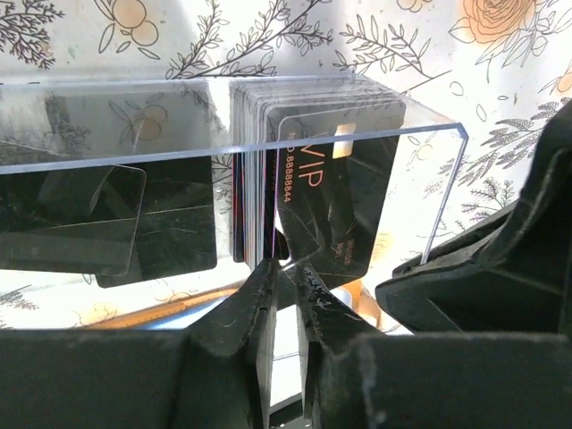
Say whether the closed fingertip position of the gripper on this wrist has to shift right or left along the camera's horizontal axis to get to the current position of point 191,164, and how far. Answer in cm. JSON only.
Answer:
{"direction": "left", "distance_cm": 3.9}

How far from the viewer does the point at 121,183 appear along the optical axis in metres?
0.152

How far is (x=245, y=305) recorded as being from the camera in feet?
0.317

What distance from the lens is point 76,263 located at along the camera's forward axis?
163mm

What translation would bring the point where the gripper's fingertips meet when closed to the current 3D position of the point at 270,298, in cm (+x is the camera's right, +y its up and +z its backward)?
(-0.5, -0.5, 3.6)

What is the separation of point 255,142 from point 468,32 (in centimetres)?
12.4

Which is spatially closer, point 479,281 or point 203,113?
point 479,281

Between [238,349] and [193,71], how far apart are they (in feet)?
0.368

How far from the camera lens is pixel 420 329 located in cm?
14.7

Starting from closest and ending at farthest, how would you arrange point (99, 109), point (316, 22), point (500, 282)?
point (500, 282) → point (99, 109) → point (316, 22)

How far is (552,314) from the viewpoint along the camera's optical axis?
9.4cm

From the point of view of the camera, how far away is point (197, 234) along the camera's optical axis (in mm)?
178

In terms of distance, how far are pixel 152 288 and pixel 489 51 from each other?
0.650ft

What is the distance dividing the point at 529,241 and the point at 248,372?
0.199ft

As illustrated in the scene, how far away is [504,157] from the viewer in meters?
0.224

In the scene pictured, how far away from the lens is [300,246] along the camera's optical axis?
6.22 inches

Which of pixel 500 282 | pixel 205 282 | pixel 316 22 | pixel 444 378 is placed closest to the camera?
pixel 444 378

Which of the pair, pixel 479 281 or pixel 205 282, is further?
pixel 205 282

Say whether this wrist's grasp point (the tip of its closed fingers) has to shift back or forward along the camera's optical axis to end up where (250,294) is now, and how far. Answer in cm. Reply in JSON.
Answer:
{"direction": "back", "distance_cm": 4.5}

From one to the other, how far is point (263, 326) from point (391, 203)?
141mm

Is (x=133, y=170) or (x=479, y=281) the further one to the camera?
(x=133, y=170)

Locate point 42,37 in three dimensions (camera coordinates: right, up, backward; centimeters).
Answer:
(-7.7, 5.6, -12.1)

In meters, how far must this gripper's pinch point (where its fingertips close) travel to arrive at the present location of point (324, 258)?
0.025

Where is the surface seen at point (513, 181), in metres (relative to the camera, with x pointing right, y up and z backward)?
(0.144, 0.021, -0.239)

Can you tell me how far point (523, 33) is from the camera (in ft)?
0.591

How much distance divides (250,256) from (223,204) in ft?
0.091

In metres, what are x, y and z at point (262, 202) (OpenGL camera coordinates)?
(-0.009, 0.005, -0.149)
